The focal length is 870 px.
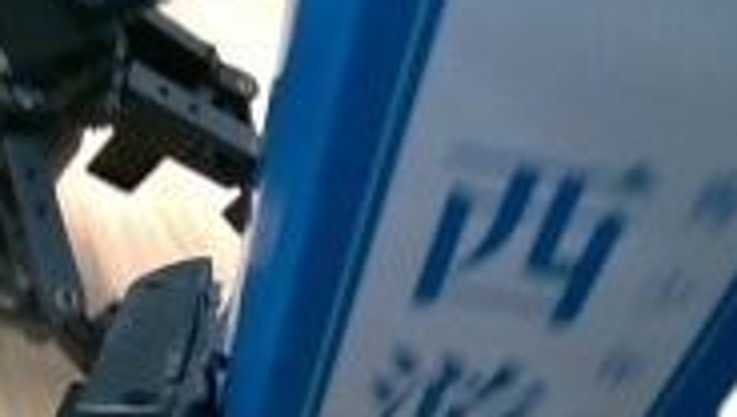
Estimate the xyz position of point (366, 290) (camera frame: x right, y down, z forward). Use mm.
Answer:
(0, 5, 54)

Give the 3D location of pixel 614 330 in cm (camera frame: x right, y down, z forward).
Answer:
(1.6, 0.8, 5.7)

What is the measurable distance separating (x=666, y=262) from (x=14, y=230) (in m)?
0.18

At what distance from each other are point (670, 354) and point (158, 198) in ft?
1.08

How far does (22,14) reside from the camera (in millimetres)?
191

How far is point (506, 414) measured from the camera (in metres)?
0.06

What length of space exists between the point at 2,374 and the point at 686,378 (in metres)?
0.26

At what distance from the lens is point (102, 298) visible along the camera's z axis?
1.021 feet

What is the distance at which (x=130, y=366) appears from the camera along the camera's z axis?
0.08 meters

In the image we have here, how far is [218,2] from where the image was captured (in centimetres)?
54.7

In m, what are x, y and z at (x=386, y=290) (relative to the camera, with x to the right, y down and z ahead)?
(0.001, 0.005, 0.054)

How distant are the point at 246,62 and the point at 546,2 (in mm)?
457

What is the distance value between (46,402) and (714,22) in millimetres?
259

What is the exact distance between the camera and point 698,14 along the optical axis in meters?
0.05

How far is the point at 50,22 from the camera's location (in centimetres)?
19.1

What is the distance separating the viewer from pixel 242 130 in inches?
10.43

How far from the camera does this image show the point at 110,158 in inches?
10.67
